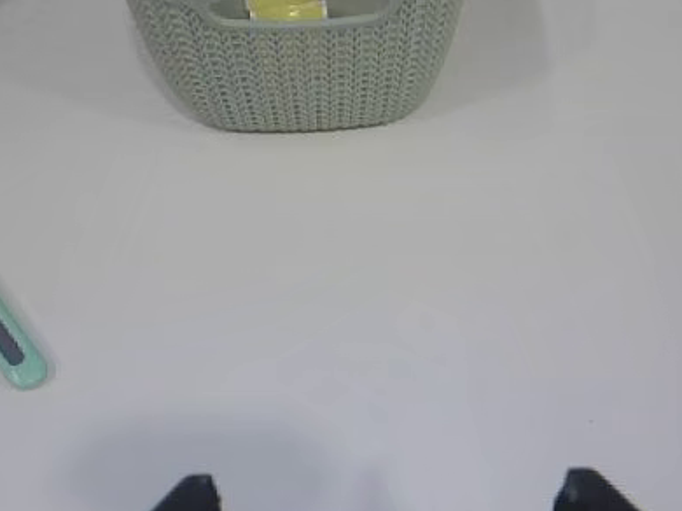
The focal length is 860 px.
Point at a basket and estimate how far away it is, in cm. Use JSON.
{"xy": [359, 69], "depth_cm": 37.1}
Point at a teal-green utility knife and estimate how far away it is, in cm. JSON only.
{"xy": [6, 340], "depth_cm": 34.4}
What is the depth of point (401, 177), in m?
0.403
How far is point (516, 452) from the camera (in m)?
0.333
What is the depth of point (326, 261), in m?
0.378
